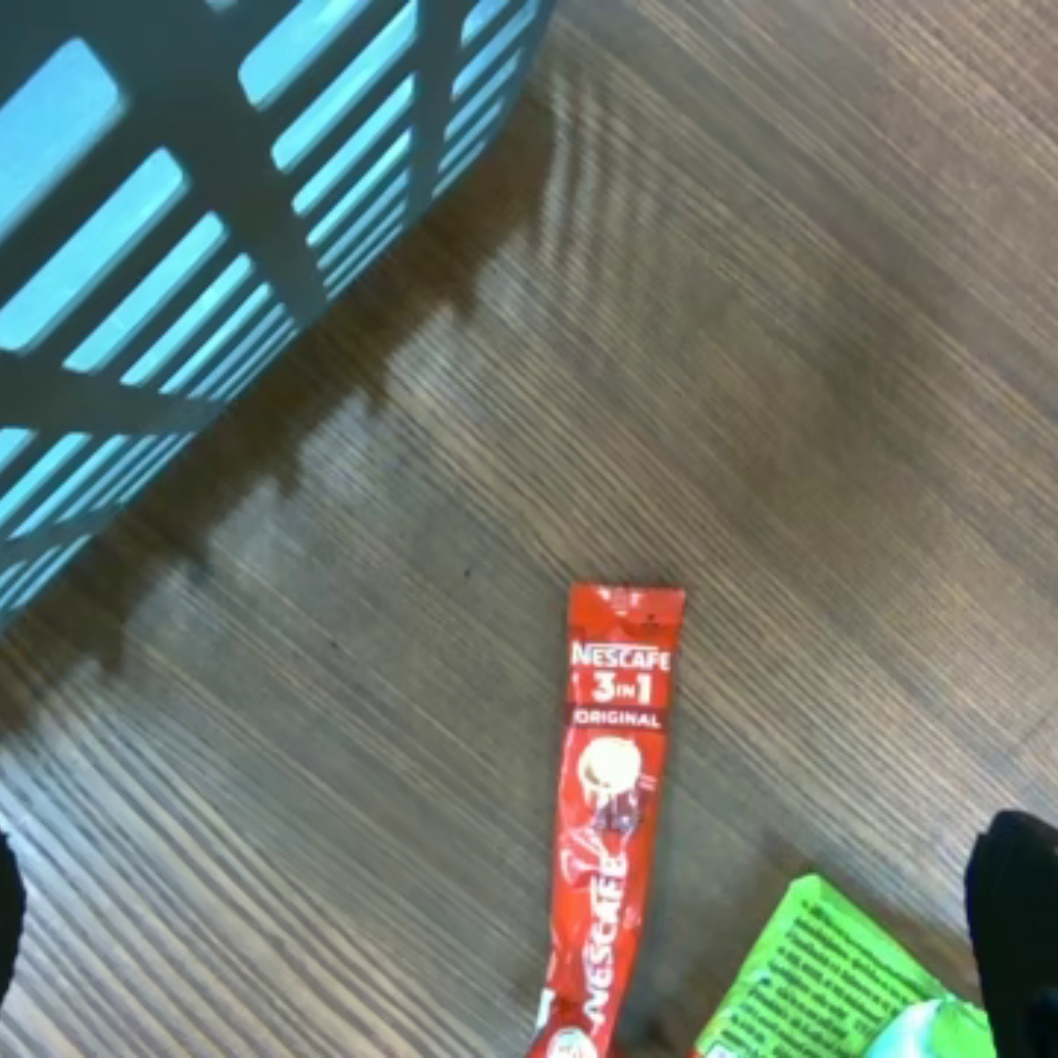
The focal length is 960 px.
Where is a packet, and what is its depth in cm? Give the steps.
Location: (624, 618)
Edge pixels: (557, 818), (653, 827)
Apparent size = sqrt((653 - 557)^2 + (827 - 818)^2) = 96 px
Real size ≈ 2.9 cm
Depth = focal length * real size / apparent size = 960 * 2.9 / 96 = 29.0 cm
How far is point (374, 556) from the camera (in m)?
0.29
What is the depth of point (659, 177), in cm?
29.1
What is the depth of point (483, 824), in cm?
29.1
